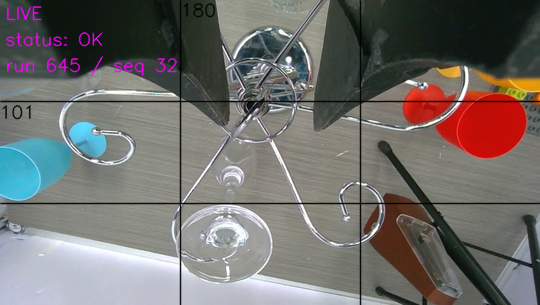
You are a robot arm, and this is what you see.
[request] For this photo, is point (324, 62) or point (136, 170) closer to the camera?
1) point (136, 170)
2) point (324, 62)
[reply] 2
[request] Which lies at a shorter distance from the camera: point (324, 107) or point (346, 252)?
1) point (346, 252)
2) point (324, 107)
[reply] 2
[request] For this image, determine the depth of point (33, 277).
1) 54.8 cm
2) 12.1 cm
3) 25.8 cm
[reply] 1
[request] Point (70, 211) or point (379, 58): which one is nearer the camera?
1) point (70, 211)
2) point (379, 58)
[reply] 2
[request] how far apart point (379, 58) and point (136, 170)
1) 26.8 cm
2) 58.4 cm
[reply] 2
